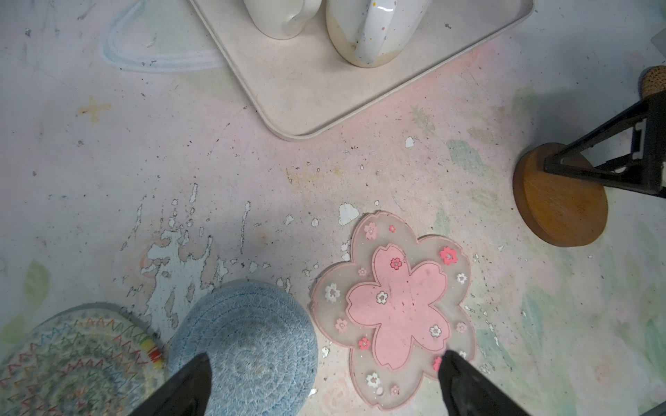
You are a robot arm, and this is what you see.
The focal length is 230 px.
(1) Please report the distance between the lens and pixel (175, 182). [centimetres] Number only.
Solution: 19.6
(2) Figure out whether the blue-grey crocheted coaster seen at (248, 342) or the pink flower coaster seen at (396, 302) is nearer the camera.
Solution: blue-grey crocheted coaster
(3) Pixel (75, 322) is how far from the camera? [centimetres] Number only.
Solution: 16.7
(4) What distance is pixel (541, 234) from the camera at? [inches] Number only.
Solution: 9.6
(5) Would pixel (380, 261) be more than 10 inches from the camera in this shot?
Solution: nope
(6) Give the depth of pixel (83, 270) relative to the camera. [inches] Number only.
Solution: 6.9
